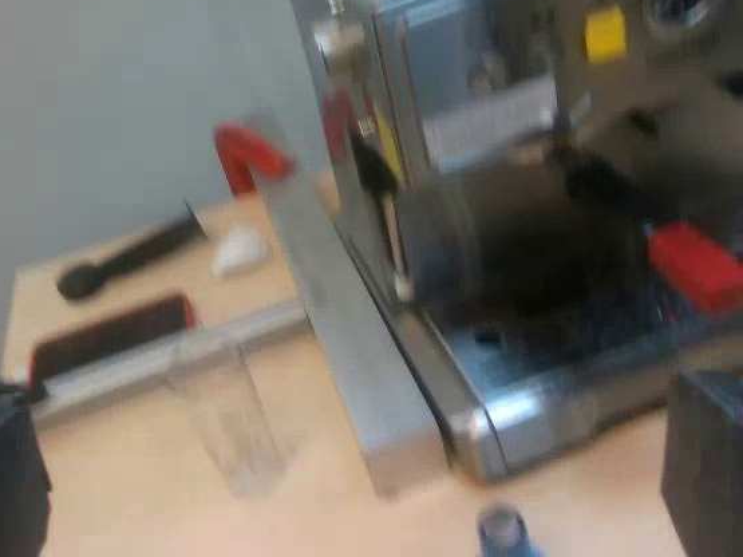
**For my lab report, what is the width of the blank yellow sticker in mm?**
22 mm

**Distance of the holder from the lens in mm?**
375 mm

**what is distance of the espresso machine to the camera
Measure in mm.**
406 mm

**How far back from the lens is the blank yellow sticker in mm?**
391 mm

